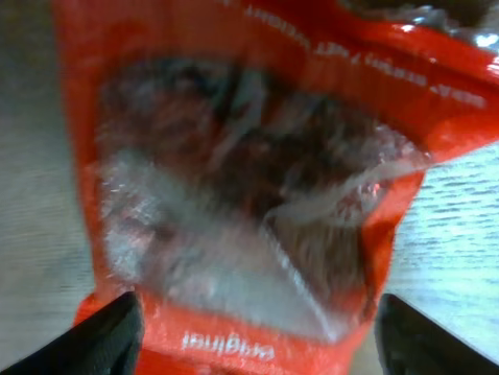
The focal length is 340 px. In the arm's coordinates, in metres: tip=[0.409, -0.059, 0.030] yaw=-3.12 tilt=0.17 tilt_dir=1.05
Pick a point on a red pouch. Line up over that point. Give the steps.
Red pouch: pixel (441, 97)
Where the gripper would land: (259, 289)
Gap right in the picture ≈ 0.046 m
Gap up in the picture ≈ 0.052 m
Picture right, in the arm's axes = (cos(yaw), sin(yaw)) = (cos(-3.12), sin(-3.12)) = (-1.000, -0.022)
Picture up, in the arm's axes = (-sin(yaw), cos(yaw)) = (0.022, -1.000)
Move = gap right × picture right + gap up × picture up = 0.046 × (-1.000, -0.022) + 0.052 × (0.022, -1.000) = (-0.045, -0.053) m
Target = tip + move = (0.409, -0.059) + (-0.045, -0.053) = (0.364, -0.112) m
Length of the move = √((-0.045)² + (-0.053)²) = 0.070 m
Already lined up (within 0.02 m)? 0.070 ≥ 0.02, so no
